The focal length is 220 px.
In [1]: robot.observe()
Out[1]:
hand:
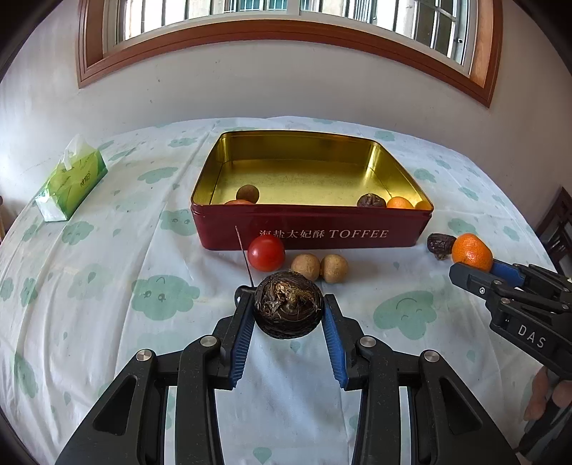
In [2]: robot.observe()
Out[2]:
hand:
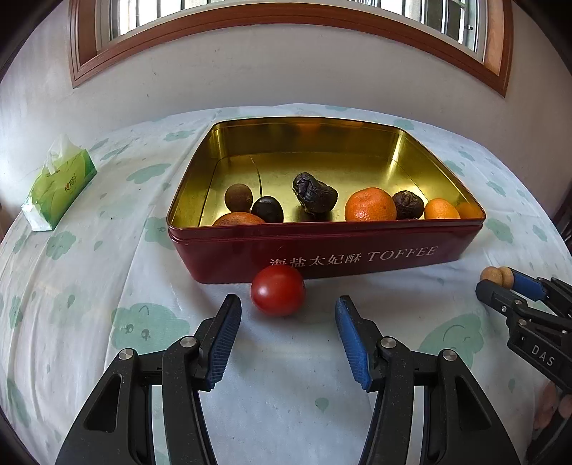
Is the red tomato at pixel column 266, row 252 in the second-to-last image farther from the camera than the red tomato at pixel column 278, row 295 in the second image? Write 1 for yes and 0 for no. 1
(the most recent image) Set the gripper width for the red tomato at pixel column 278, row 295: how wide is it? Roughly 3.0cm.
